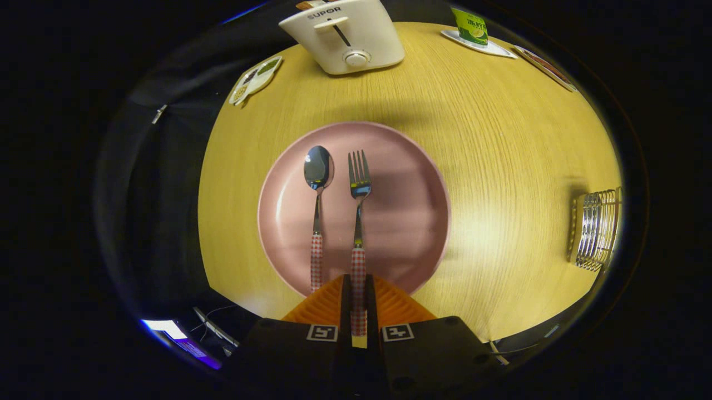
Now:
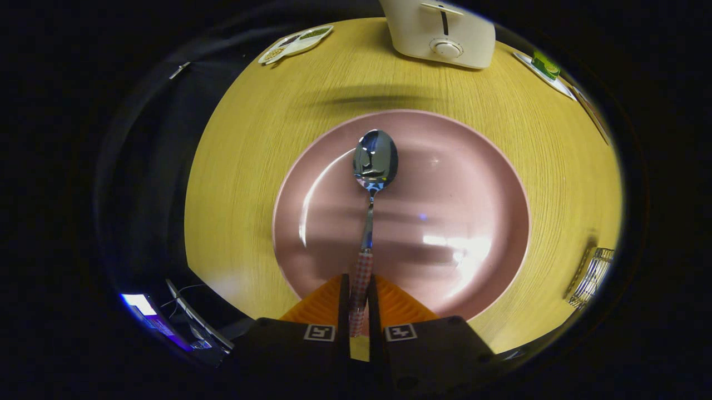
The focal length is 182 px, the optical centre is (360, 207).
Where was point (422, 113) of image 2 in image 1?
[335, 124]
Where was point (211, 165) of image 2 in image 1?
[212, 198]
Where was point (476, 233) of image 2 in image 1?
[412, 204]
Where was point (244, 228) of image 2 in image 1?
[247, 242]
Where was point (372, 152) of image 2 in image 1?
[312, 164]
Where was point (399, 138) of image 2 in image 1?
[332, 146]
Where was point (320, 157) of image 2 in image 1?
[281, 175]
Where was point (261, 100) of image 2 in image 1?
[239, 139]
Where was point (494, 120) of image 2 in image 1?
[412, 106]
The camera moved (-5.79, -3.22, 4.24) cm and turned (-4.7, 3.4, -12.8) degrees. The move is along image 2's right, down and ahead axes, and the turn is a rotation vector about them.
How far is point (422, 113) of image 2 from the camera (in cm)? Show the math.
Match in image 1: (335, 124)
Lens distortion: too large to triangulate
Estimated depth ≈ 11.6 cm
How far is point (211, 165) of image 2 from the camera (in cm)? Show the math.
Match in image 1: (212, 198)
Lens distortion: too large to triangulate
Estimated depth ≈ 25.2 cm
